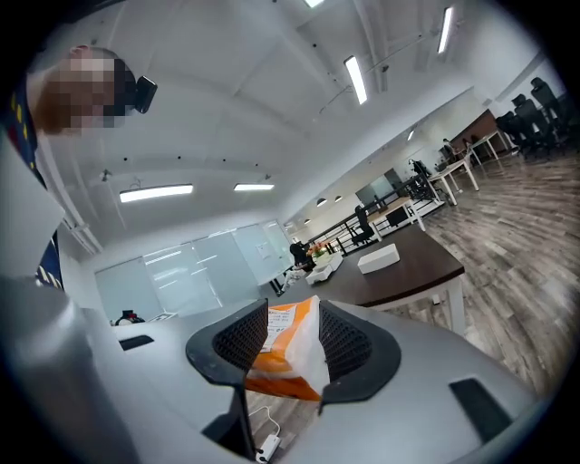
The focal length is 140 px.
Locate a white box and estimate the distance from the camera (m). <380, 257>, 0.6 metres
